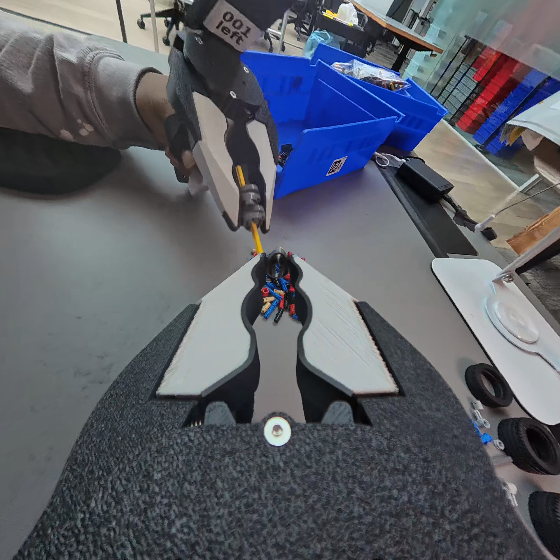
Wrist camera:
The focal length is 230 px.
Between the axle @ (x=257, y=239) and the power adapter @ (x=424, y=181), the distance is 46.3 cm.
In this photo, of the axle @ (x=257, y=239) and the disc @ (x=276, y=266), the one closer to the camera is the disc.
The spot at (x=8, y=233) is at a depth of 20.6 cm.
